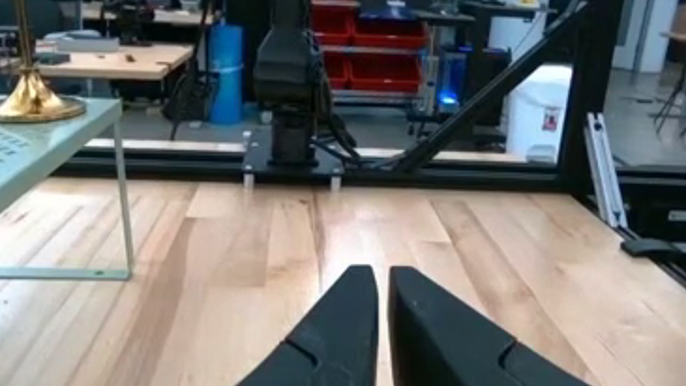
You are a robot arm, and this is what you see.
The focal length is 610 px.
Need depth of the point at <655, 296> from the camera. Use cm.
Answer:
roughly 53.9 cm
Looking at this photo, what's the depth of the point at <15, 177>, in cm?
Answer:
roughly 28.0 cm
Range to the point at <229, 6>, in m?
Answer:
roughly 3.231 m
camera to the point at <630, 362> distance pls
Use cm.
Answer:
roughly 43.9 cm
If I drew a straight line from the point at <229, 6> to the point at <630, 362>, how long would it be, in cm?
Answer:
roughly 311.7 cm
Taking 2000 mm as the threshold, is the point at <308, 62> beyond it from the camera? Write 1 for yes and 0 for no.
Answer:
0
